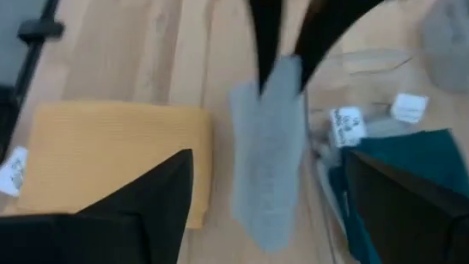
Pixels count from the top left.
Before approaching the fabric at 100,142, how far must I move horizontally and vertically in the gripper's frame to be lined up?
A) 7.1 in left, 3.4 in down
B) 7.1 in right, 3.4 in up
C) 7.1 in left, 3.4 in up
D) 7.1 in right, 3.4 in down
A
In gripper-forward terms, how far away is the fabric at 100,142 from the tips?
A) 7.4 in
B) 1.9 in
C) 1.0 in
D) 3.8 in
A
